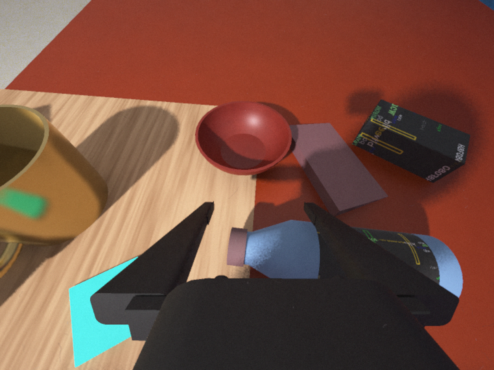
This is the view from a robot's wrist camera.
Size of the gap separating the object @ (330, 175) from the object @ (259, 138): 11 millimeters
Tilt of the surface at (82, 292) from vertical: 90 deg
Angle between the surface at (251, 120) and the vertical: 40 deg
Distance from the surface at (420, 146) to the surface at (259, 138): 176 millimeters
